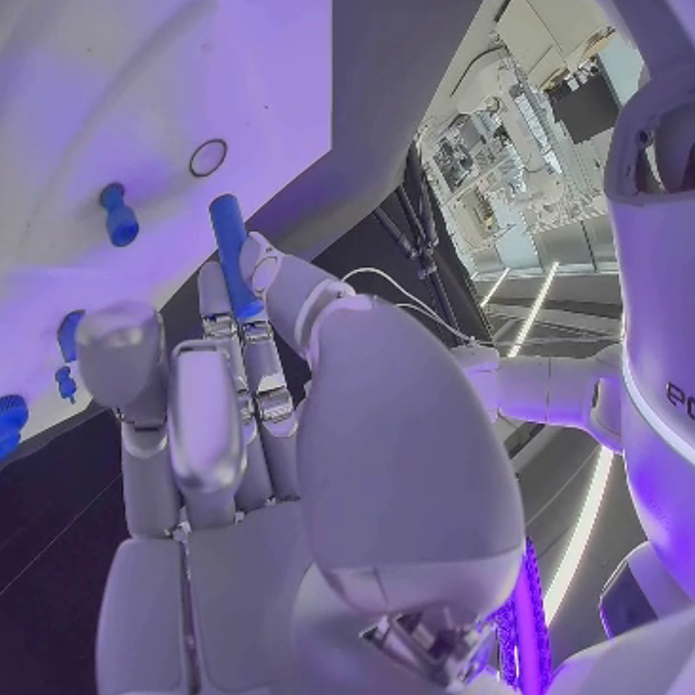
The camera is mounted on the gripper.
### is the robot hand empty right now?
No, it's holding a cylinder.

### Identify whichever of the surface at x=456, y=200 and the surface at x=188, y=156 lies farther from the camera.
The surface at x=456, y=200

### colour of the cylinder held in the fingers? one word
Blue

### how far is the surface at x=181, y=177 from the surface at x=456, y=200 in real life
I need it in millimeters.
3825mm

### Given the surface at x=287, y=221 and the short blue peg at x=116, y=211, return the one closer to the camera.
The short blue peg at x=116, y=211

### Distance of the surface at x=251, y=200 from the lens? I need it in millimeters.
182mm

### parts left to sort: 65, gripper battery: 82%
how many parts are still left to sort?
There are 65 parts left to sort.

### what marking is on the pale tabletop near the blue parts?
There's a thin dark ring on it.

